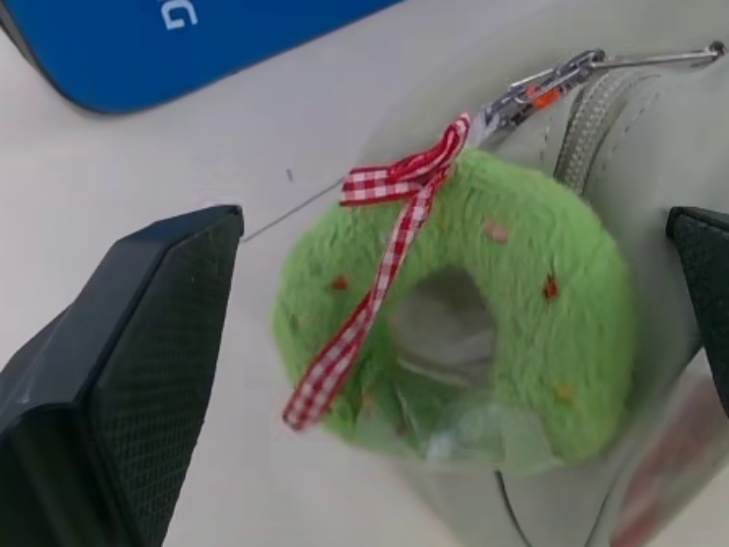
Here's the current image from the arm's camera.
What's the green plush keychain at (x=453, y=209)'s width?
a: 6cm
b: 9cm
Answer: a
